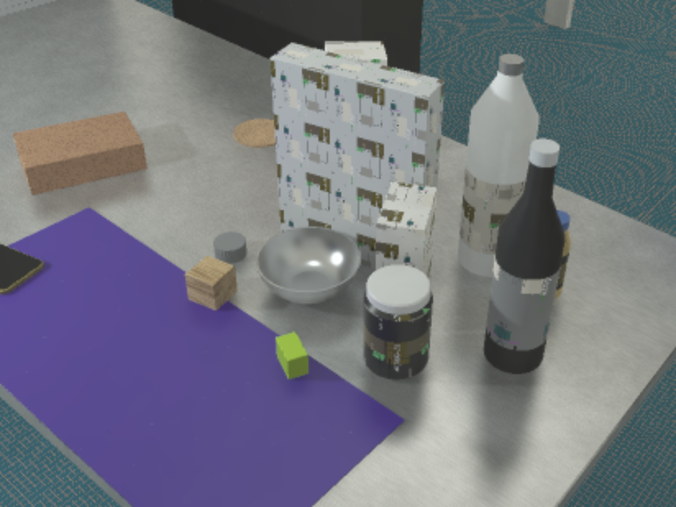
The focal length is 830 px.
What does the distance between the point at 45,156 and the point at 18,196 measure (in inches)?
2.78

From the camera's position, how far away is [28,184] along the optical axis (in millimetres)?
1321

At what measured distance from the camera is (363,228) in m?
1.128

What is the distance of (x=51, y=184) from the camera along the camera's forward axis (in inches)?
51.71

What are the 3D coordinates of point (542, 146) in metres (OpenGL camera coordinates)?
(0.213, 0.111, -0.840)

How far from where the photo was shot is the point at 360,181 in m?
1.083

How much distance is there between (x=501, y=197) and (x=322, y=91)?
26.6 cm

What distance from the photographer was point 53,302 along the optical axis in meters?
1.117

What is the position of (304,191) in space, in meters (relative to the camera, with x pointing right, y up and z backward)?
(-0.044, 0.086, -1.142)

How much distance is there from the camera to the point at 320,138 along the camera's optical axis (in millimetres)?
1075

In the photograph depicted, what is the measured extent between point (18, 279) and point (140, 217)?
7.64 inches

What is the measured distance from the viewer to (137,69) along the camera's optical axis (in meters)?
1.644

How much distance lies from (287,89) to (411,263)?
0.273 m

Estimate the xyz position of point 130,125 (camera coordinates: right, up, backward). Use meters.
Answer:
(-0.331, 0.208, -1.378)

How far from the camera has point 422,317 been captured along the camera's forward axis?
941mm

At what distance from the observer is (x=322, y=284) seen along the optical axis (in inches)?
44.53
